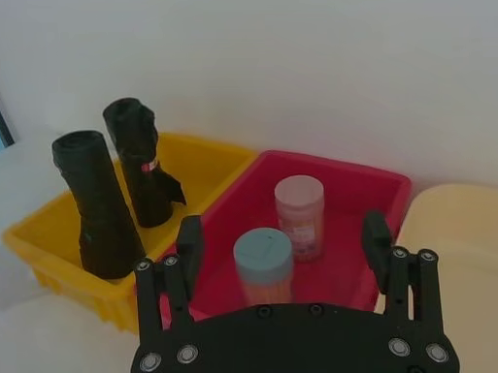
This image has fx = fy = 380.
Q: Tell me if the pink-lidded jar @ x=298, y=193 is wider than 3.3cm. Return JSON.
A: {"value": true}
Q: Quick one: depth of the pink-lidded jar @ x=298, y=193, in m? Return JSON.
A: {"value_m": 0.382}
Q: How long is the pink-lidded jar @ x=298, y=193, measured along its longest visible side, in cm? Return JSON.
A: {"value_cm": 8.9}
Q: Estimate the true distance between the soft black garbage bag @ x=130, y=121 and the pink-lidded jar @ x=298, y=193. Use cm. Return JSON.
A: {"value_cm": 19.1}
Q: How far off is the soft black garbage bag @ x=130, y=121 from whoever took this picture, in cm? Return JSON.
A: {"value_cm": 40.3}
